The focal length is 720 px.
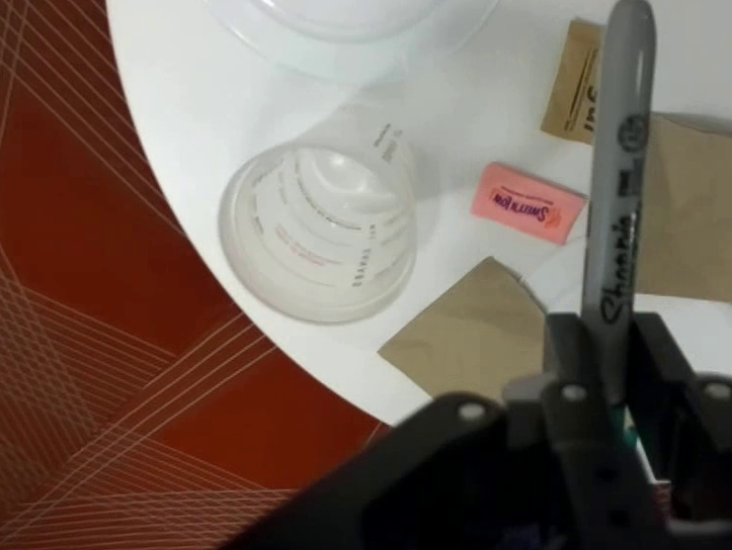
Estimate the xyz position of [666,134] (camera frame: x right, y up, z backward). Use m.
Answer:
(0.168, 0.079, -0.389)

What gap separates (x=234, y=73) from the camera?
1.413ft

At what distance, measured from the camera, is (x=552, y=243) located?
1.432ft

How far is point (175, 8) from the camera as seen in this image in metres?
0.42

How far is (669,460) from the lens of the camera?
0.13 metres

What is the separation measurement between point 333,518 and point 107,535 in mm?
1120

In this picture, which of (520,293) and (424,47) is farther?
(520,293)

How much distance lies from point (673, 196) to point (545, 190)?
0.245 ft

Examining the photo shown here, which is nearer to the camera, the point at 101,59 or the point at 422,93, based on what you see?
the point at 422,93

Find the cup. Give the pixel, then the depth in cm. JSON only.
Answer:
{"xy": [316, 230], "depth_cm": 42.1}

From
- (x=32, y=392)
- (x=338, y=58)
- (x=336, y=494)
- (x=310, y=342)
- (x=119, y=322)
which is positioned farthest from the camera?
(x=32, y=392)

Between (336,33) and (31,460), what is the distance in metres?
0.86

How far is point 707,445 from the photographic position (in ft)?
0.35

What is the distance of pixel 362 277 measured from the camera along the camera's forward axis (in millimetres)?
386

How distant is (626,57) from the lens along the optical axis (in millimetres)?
144

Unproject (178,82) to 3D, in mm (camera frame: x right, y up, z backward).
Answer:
(-106, 111, -441)

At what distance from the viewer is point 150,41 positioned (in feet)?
1.42

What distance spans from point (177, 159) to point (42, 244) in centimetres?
48.3
